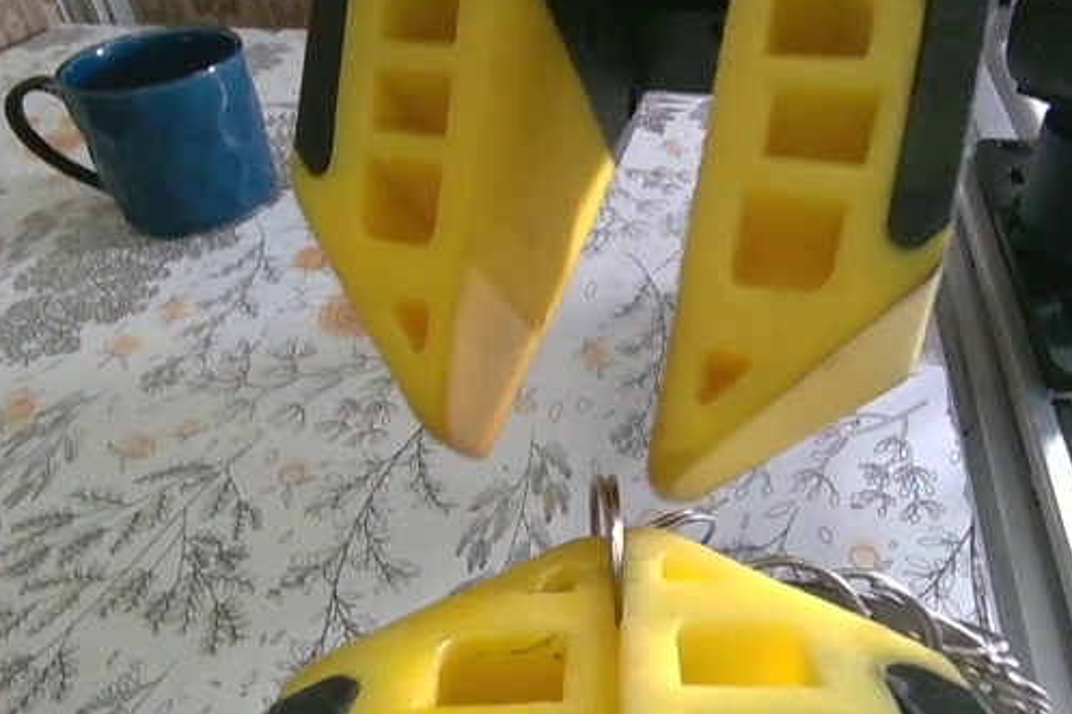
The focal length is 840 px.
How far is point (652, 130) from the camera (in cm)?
52.0
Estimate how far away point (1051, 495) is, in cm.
28.6
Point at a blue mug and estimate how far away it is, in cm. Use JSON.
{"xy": [162, 106], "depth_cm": 39.5}
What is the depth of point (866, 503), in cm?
28.7
